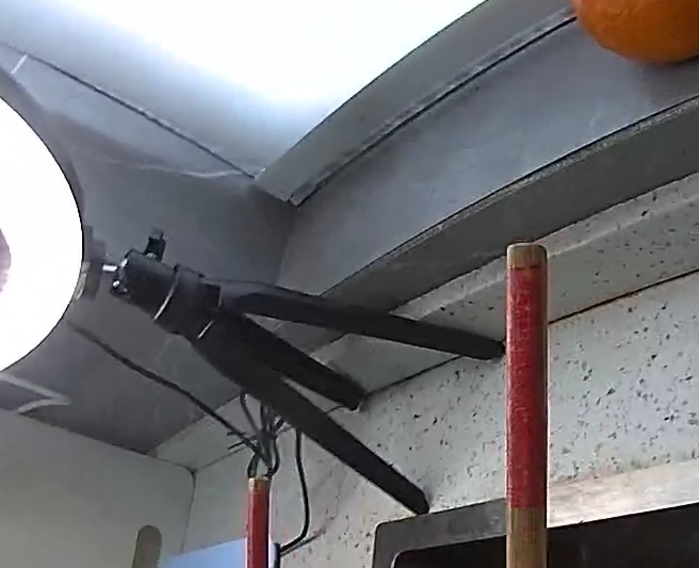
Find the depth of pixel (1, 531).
53.1 cm
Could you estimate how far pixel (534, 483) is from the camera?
10.5 cm
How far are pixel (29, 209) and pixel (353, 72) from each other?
20.8 cm
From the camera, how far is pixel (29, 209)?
22.8 cm
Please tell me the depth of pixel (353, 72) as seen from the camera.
37.4 cm
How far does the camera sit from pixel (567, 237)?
29.5 cm
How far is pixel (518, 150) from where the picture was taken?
29.5 cm
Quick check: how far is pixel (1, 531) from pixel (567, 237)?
54.7 cm
